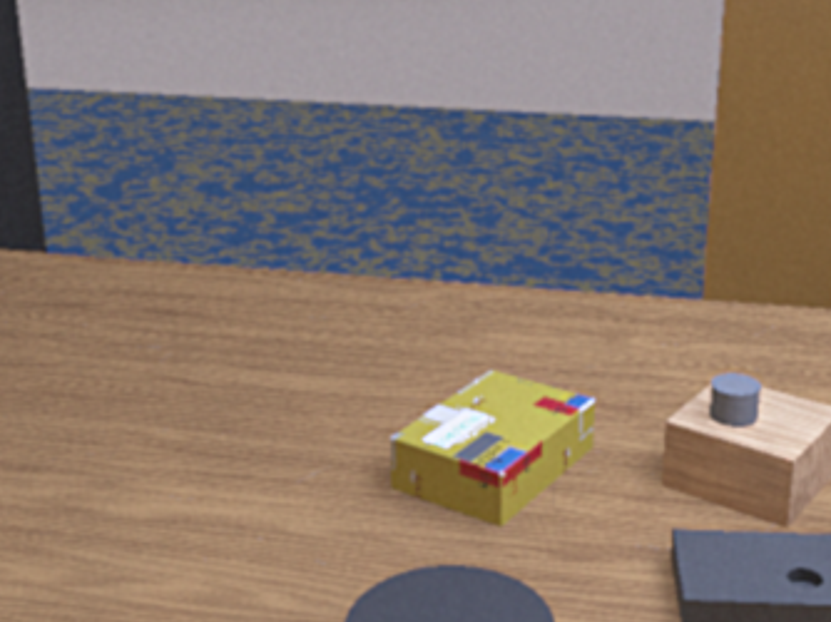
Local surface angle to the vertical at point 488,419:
90 degrees
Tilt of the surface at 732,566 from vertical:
90 degrees
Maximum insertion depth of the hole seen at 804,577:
8 mm
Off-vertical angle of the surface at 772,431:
89 degrees
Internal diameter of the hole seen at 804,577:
17 mm
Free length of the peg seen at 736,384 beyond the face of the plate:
20 mm
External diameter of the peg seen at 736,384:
28 mm
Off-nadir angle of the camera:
67 degrees
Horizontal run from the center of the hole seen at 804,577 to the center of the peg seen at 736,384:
122 mm
